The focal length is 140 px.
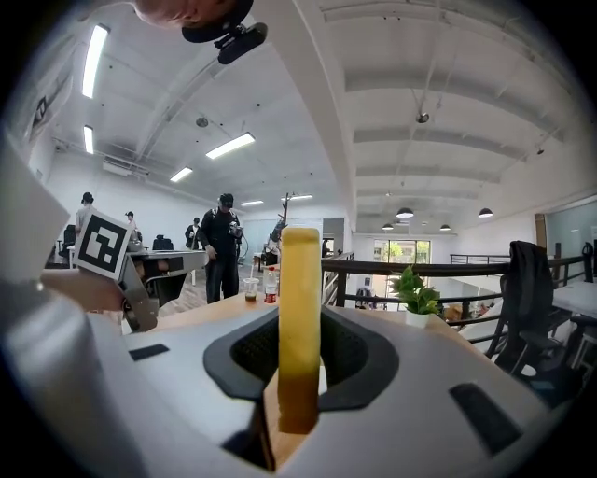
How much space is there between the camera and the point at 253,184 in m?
5.491

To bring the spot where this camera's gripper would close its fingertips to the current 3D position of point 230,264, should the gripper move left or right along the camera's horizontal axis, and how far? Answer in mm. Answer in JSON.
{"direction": "left", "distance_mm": 948}

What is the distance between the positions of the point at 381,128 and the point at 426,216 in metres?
4.785

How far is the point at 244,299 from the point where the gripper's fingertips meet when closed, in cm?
83.4

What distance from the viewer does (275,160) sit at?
3.935 meters

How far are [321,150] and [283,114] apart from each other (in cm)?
146.7

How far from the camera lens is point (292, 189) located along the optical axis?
592.3 cm

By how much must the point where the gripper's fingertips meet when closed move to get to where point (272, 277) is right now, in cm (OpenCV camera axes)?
(-14.4, 16.1, 61.8)

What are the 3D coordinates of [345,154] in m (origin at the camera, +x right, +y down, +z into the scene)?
(0.501, -0.942, 1.434)

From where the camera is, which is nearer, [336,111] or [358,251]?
[336,111]

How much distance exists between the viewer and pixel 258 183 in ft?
17.825

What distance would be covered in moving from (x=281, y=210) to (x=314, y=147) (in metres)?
3.073

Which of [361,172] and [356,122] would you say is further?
[361,172]

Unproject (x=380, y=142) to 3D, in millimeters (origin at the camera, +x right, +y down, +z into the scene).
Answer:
(1866, -2255, 2729)

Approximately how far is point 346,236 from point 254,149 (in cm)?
448.1

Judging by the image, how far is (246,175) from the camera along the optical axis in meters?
4.826

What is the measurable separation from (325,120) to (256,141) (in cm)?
290.5

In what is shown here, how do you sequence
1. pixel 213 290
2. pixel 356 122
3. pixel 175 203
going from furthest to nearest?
pixel 175 203, pixel 356 122, pixel 213 290

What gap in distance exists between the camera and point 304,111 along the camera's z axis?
2235 millimetres

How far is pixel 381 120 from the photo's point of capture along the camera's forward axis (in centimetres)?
219.3

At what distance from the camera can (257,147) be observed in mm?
3359

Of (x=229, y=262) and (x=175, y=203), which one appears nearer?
(x=229, y=262)

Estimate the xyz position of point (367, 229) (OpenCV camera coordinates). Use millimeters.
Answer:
(2915, -364, 5944)

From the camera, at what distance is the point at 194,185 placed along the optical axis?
4.533m

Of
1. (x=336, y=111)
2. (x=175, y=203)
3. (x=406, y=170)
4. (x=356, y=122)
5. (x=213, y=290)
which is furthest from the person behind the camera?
(x=175, y=203)

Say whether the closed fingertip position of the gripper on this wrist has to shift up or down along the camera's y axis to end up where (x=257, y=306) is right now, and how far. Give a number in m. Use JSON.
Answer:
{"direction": "down", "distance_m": 0.330}

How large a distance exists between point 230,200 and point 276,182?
4.112m
